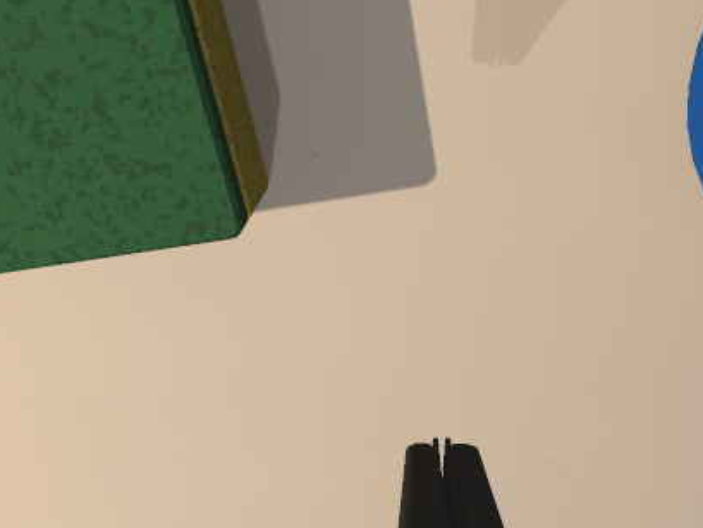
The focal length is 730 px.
1. Distance to the surface at (439, 250) exceeds distance to the sponge @ (31, 83) by how much?
A. 0.070 m
B. 0.037 m
C. 0.019 m
D. 0.133 m
B. 0.037 m
2. Give the depth of the surface at (136, 520) relative to the camera.
A. 0.448 m
B. 0.220 m
C. 0.108 m
D. 0.913 m
B. 0.220 m
3. If you measured straight from the surface at (74, 64) to the surface at (439, 250) with a ruler, what would you get?
A. 0.022 m
B. 0.088 m
C. 0.044 m
B. 0.088 m
4. i need the depth for the surface at (21, 36)
A. 0.087 m
B. 0.132 m
C. 0.038 m
D. 0.057 m
B. 0.132 m
5. Estimate the distance that separates the sponge @ (31, 83) and the surface at (619, 159).
A. 0.751 m
B. 0.223 m
C. 0.121 m
D. 0.409 m
C. 0.121 m
6. depth from camera for the surface at (619, 159)
A. 0.042 m
B. 0.082 m
C. 0.158 m
C. 0.158 m
7. What's the z-distance of the surface at (150, 121) from the camera?
A. 0.079 m
B. 0.136 m
C. 0.411 m
D. 0.237 m
B. 0.136 m
8. What's the z-distance of the surface at (74, 64) from the camera?
A. 0.064 m
B. 0.279 m
C. 0.583 m
D. 0.133 m
D. 0.133 m
